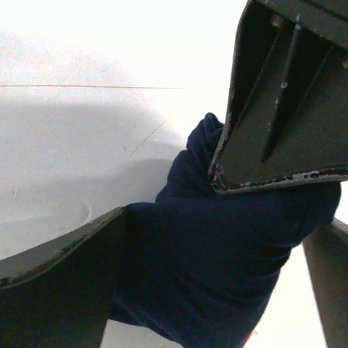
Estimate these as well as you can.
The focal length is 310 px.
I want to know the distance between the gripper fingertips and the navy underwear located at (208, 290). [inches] 1.5 inches
